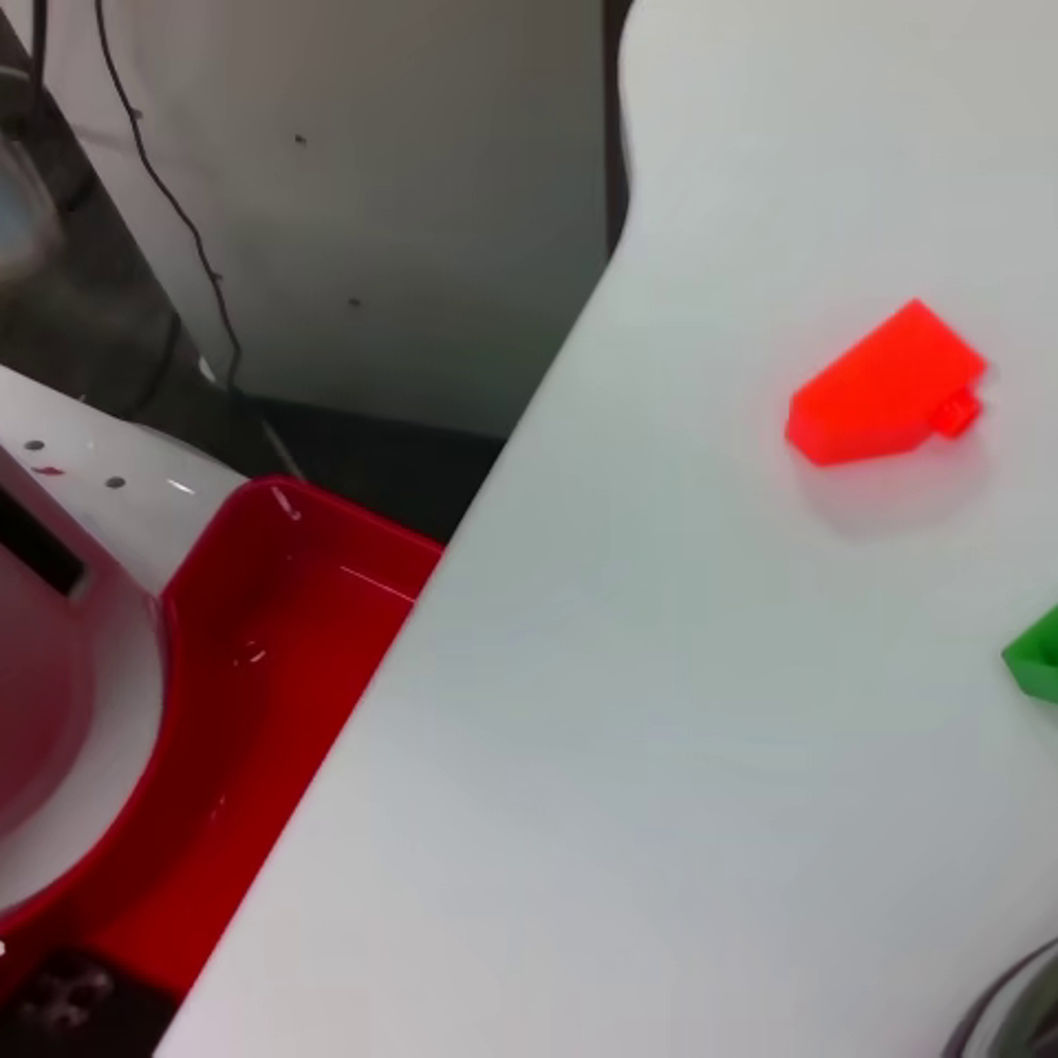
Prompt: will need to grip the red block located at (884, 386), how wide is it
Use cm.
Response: about 2.1cm

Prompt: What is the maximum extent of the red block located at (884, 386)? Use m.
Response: about 0.035m

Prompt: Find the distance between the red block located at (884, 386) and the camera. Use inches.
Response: about 9.5in

